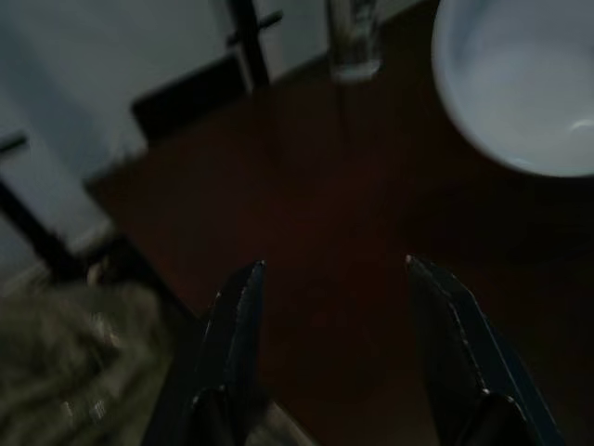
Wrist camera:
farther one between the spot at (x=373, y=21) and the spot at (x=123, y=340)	the spot at (x=123, y=340)
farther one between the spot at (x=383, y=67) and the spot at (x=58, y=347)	the spot at (x=58, y=347)
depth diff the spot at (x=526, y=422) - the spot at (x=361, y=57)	-454 mm
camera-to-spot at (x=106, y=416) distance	564 mm
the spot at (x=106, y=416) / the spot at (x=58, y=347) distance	180 mm
